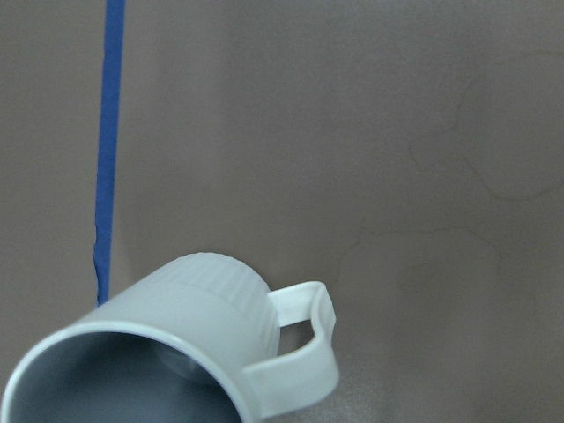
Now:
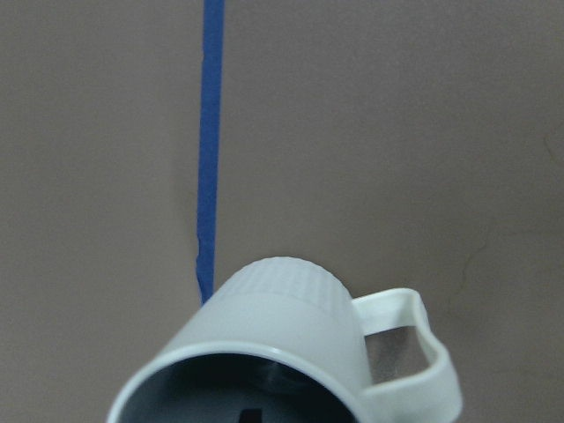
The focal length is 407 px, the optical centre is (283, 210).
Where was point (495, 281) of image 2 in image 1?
[366, 278]
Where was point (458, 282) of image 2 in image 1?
[333, 277]
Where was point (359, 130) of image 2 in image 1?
[245, 132]
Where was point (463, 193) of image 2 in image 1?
[338, 195]
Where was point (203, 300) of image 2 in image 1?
[98, 284]
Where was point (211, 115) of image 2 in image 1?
[111, 110]
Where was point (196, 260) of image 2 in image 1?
[93, 247]
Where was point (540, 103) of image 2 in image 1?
[406, 116]
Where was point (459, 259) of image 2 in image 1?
[334, 256]
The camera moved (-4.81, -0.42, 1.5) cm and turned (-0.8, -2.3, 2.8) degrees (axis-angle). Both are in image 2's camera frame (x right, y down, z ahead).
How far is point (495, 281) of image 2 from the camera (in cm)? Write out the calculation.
In image 1: (366, 278)
Lens distortion: small
Without the rotation = (366, 278) rotated by (0.8, 2.3, -2.8) degrees = (386, 268)
Disparity in x = 386 - 495 = -109 px
Pixels from centre = 386 - 283 = 103 px
Depth = (focal length · move right - pixels from centre · move ahead) / disparity = (407 · (-4.81) - 103 · 1.5) / (-109) = (-1957.67 - 154.5) / (-109) = -2112.17 / (-109) = 19.4 cm
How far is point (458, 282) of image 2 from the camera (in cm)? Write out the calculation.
In image 1: (333, 277)
Lens distortion: small
Without the rotation = (333, 277) rotated by (0.8, 2.3, -2.8) degrees = (353, 269)
Disparity in x = 353 - 458 = -105 px
Pixels from centre = 353 - 283 = 70 px
Depth = (focal length · move right - pixels from centre · move ahead) / disparity = (407 · (-4.81) - 70 · 1.5) / (-105) = (-1957.67 - 105) / (-105) = -2062.67 / (-105) = 19.6 cm
